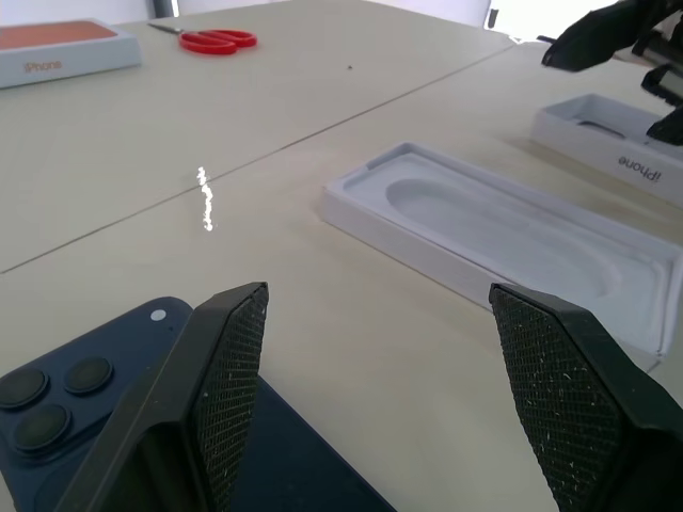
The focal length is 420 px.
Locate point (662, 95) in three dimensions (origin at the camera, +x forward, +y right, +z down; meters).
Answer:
(0.239, 0.184, -0.093)

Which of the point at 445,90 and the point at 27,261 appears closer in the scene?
the point at 27,261

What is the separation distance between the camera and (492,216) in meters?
0.258

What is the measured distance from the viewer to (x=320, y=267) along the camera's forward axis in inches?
8.60

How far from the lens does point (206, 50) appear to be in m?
0.478

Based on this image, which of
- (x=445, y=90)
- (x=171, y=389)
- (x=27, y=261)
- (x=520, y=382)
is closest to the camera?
(x=171, y=389)

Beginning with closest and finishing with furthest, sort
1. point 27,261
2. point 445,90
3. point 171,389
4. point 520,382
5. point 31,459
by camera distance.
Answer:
point 171,389
point 520,382
point 31,459
point 27,261
point 445,90

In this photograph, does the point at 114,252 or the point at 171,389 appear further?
the point at 114,252

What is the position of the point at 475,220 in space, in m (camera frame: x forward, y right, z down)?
(0.255, 0.080, -0.023)

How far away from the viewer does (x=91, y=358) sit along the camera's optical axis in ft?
0.499

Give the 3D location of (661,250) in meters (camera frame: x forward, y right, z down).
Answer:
(0.228, 0.174, -0.004)

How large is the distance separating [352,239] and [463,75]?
0.349 metres

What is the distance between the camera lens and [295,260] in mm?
221

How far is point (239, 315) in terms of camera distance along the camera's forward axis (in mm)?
80

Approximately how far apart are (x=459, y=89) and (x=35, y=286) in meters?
0.418

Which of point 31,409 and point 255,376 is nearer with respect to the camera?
point 255,376

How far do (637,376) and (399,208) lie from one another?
20.2cm

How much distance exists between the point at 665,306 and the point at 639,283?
0.018 m

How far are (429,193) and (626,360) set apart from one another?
8.51 inches

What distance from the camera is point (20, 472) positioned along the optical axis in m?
0.124

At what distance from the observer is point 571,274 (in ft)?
0.729

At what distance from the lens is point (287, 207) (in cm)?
25.9

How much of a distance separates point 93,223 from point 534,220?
0.852 ft
